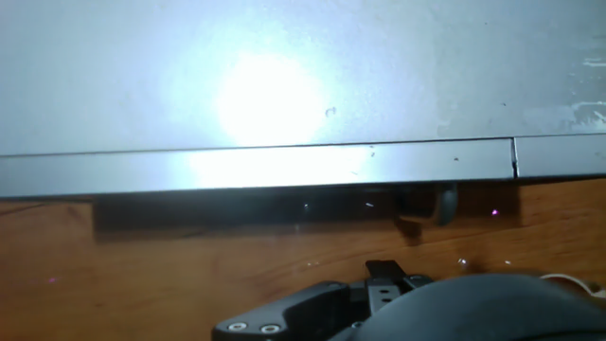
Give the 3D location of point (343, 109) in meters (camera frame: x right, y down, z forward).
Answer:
(0.020, -0.036, 0.246)

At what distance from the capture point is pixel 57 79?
24.8cm

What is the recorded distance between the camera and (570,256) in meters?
0.504

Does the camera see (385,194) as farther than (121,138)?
Yes

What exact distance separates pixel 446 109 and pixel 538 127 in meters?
0.053

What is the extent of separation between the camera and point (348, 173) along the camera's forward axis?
24.5 cm

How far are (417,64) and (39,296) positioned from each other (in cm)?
50.5

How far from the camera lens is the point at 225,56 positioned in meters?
0.248

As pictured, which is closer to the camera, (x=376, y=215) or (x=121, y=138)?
(x=121, y=138)

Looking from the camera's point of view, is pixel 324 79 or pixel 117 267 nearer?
pixel 324 79

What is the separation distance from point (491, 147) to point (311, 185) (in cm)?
10.5

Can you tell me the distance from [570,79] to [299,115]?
15.6 centimetres

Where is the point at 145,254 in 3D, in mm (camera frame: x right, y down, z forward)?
(-194, 97, 508)

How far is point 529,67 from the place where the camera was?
246mm

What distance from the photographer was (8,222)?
1.679ft

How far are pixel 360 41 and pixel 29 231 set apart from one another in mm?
470

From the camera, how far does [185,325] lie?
1.652 ft

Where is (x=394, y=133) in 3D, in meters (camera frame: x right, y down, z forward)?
(0.049, -0.022, 0.245)

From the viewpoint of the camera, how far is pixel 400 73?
247 mm

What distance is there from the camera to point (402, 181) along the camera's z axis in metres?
0.246

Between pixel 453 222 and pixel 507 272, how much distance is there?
8.5 cm
